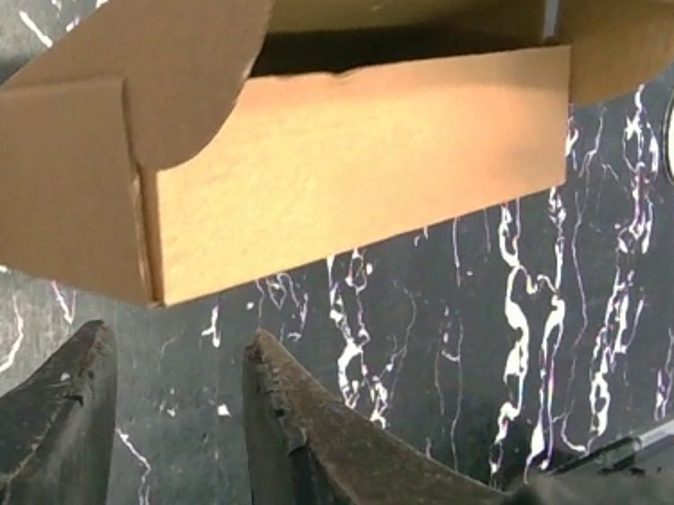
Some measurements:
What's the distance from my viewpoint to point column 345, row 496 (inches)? about 3 inches
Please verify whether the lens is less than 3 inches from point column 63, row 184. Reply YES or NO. NO
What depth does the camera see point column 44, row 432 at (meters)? about 0.08 meters
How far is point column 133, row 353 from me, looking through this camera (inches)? about 11 inches
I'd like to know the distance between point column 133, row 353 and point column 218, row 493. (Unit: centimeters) about 8 centimeters
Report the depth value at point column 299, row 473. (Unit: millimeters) about 79 millimeters
